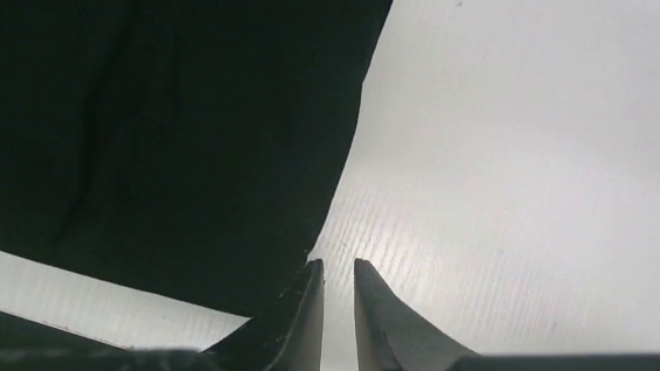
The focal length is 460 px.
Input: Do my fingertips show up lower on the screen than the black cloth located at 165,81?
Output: yes
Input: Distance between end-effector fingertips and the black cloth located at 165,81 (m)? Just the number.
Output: 0.163
